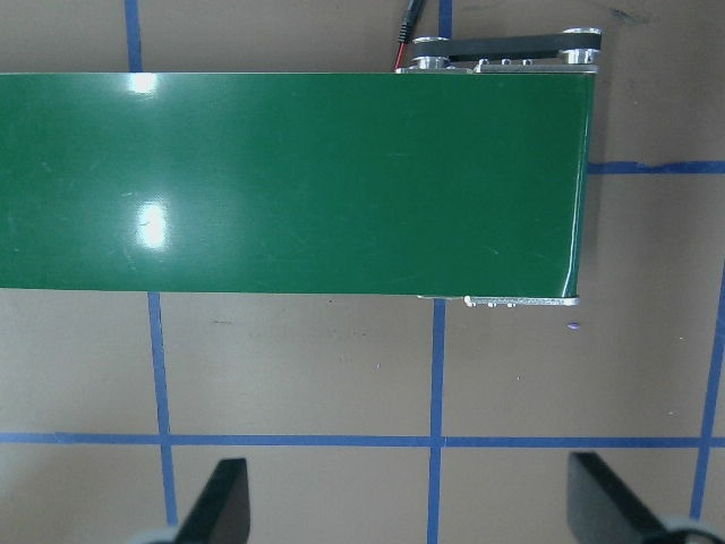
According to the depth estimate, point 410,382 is 465mm from the camera.
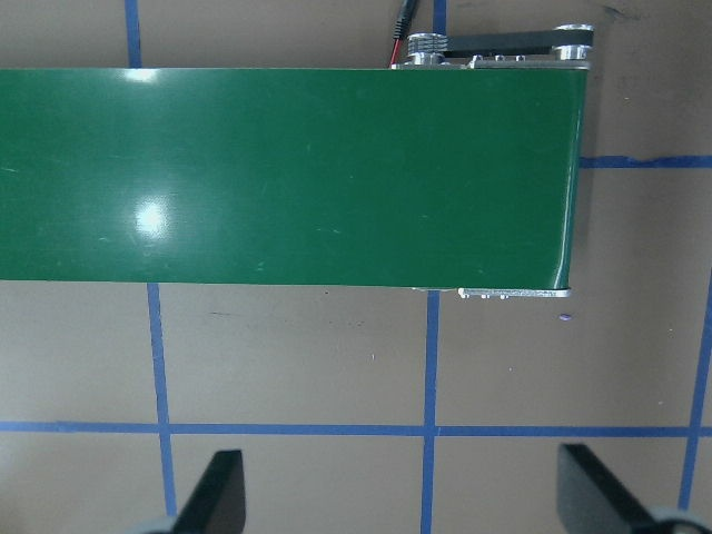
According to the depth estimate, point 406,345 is 459mm from the camera.
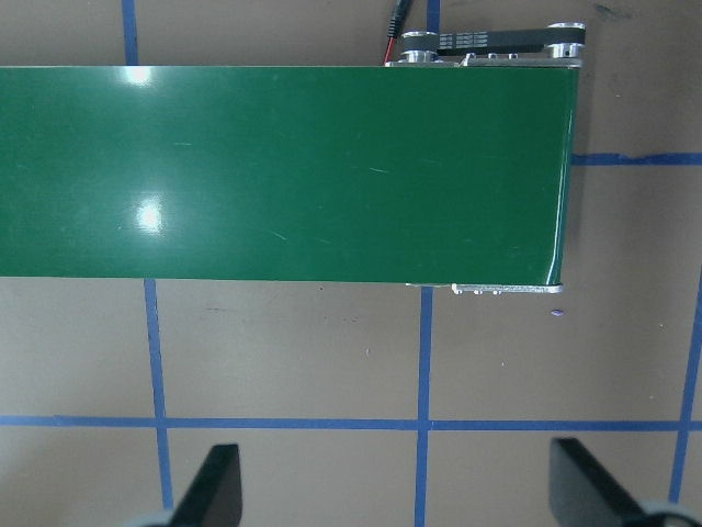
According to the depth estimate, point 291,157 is 358mm from the camera.
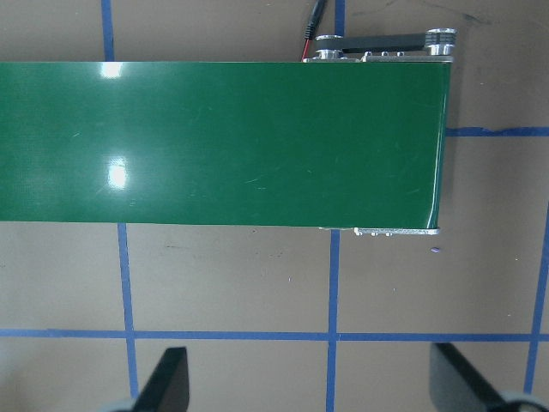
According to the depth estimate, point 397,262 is 460mm from the camera.
